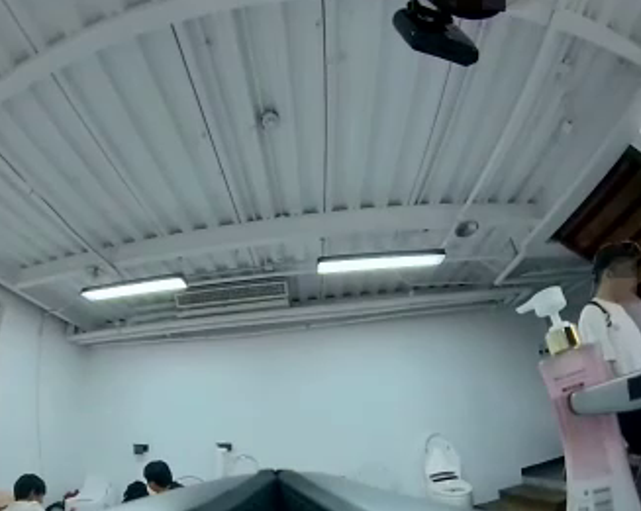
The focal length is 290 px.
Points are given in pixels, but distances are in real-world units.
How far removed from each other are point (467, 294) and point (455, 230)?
140.6 cm

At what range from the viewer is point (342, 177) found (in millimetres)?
2301

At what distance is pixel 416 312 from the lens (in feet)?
12.21

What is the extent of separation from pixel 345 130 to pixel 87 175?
1818 millimetres

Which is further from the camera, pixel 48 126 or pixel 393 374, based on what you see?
pixel 393 374

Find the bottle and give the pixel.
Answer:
[583,429]

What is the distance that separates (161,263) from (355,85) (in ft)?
7.69

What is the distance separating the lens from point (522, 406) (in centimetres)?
319.0

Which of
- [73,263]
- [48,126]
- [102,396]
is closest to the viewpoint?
[48,126]

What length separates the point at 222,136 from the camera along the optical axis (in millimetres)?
1830

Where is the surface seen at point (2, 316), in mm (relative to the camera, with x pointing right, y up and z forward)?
(-3579, -478, 2193)

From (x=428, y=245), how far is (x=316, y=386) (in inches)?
80.05

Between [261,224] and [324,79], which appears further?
[261,224]

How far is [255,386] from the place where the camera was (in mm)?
3244

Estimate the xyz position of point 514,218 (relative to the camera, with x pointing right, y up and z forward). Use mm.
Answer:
(1782, 402, 2623)

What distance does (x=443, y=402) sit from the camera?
3.21 meters

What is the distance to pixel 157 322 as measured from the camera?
129.66 inches

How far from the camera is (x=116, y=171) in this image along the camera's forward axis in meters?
1.83
